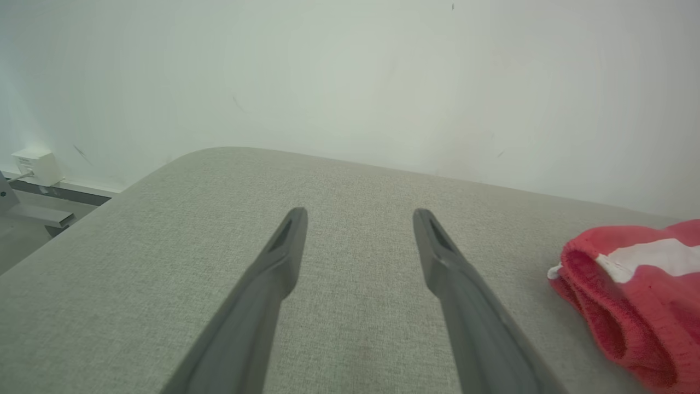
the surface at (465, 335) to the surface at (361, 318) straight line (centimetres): 13.6
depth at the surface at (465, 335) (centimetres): 6.7
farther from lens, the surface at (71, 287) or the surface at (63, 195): surface at (63, 195)
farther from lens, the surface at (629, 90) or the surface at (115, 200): surface at (629, 90)
